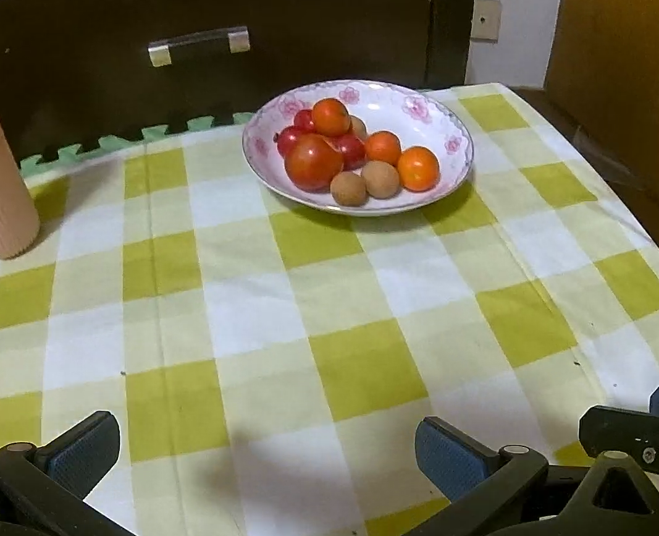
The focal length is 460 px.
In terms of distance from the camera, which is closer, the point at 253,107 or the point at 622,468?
the point at 622,468

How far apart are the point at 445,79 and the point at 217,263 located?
1.087ft

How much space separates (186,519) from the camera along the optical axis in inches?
7.75

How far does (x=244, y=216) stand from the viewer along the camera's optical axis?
0.347 metres

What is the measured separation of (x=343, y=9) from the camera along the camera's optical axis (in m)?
0.395

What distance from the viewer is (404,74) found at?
0.459m

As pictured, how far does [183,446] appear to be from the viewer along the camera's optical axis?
22.5 cm

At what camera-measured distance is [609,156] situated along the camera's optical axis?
788mm

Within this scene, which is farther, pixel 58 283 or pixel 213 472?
pixel 58 283

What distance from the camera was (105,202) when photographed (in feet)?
1.176

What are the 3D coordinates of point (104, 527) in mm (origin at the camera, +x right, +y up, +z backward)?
(-36, -42, -60)

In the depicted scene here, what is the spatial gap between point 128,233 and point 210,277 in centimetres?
8.6

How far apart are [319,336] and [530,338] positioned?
0.137m

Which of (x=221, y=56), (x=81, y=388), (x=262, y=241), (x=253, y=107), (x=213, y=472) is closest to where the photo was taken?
(x=213, y=472)

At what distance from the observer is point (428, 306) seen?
0.293 m

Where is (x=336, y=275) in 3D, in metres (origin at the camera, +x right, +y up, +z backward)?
(0.005, -0.005, -0.310)

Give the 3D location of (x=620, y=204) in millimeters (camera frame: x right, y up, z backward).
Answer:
(271, 64, -365)

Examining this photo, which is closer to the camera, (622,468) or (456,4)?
(622,468)

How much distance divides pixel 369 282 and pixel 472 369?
0.089 metres

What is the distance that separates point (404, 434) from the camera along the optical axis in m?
0.236

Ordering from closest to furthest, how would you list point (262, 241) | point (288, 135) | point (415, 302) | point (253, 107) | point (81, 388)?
point (81, 388), point (415, 302), point (262, 241), point (288, 135), point (253, 107)

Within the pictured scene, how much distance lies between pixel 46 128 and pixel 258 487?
1.334 feet

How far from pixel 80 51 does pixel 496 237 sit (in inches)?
15.67
